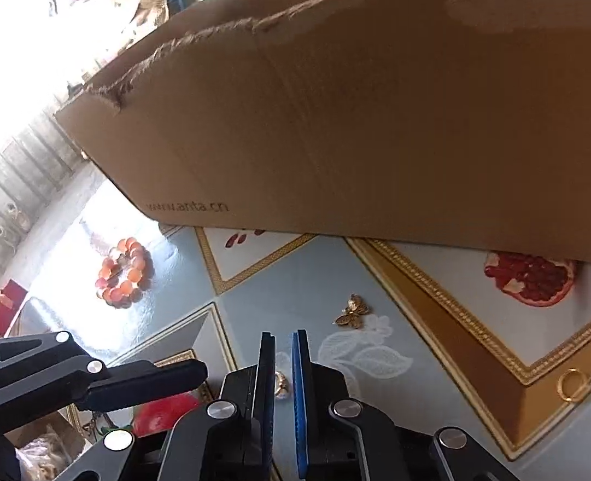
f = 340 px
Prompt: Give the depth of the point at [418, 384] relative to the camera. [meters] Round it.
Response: 0.11 m.

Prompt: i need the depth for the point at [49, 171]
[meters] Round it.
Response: 1.88 m.

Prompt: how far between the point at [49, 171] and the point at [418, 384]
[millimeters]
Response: 2575 mm.

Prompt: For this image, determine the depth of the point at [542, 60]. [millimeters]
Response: 57 mm.

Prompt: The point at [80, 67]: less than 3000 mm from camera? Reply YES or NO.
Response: YES.

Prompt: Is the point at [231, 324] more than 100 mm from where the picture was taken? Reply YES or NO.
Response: YES.

